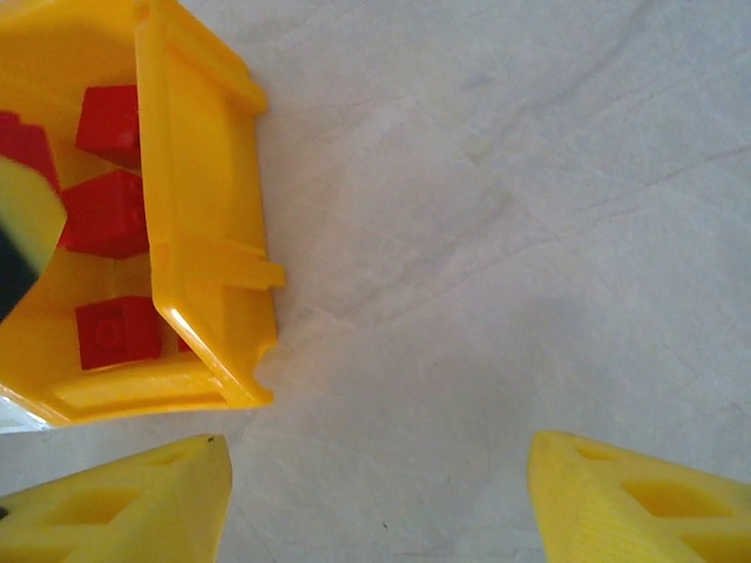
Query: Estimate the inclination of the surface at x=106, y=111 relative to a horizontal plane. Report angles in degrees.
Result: 5
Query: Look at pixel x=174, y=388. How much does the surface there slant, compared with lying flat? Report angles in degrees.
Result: 40
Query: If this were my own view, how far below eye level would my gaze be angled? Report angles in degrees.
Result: 70
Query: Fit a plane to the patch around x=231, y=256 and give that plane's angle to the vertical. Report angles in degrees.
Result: 5
